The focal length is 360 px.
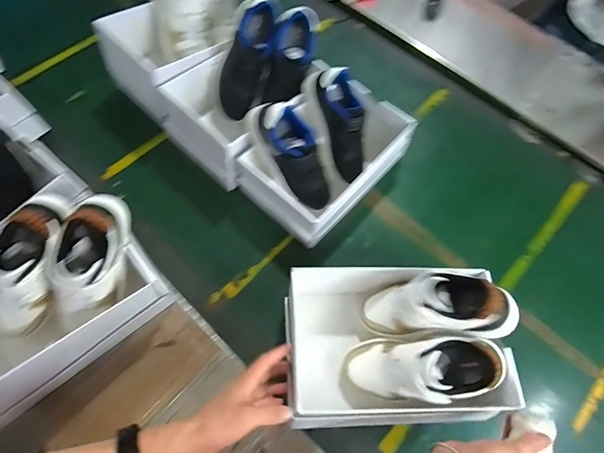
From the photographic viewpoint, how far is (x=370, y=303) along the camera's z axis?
561mm

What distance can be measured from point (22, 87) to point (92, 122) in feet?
0.491

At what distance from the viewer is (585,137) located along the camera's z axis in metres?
1.019

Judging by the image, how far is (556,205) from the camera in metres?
0.758

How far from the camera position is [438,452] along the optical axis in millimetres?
407

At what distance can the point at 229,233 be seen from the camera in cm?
81.0

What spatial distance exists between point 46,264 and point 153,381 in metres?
0.234

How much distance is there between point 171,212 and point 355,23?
2.174ft

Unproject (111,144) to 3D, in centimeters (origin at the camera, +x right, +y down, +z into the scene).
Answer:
(-47.3, -20.4, 90.7)

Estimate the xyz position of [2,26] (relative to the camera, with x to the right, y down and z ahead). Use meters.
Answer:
(-0.793, -0.531, 0.966)

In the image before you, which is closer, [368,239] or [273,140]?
[273,140]

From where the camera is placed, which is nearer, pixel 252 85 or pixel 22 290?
pixel 22 290

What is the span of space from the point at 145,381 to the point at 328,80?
1.881 ft

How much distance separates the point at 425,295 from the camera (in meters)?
0.460

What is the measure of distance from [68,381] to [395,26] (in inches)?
39.66

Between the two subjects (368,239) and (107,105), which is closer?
(368,239)

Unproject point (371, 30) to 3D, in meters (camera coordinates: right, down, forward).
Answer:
(0.178, -0.502, 0.932)

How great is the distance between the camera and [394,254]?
693mm

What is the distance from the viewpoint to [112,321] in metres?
0.509

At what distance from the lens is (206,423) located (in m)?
0.377

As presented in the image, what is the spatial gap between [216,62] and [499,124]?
0.652 meters

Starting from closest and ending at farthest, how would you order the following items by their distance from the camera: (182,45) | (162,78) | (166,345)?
(166,345)
(162,78)
(182,45)

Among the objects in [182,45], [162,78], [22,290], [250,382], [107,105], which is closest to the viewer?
[250,382]
